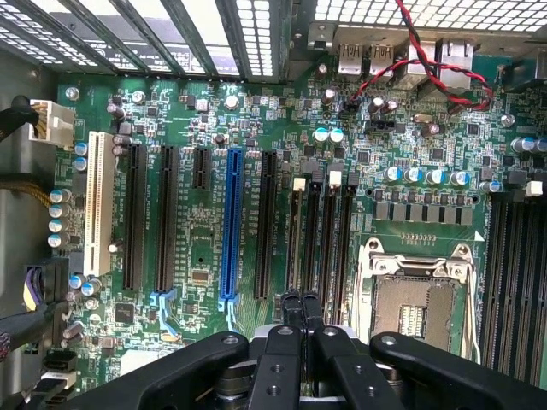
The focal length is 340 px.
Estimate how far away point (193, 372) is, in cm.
8.8
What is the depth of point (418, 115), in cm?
20.3
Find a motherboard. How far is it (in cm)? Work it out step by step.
Location: (220, 196)
Opposite edges: (53, 234), (490, 208)
Span in pixels = √((490 - 53)² + (234 - 208)²) = 438 px
Physical span ≈ 27.2 cm
Depth = focal length × physical span / span in pixels = 340 × 27.2 / 438 = 21.1 cm
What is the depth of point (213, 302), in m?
0.214
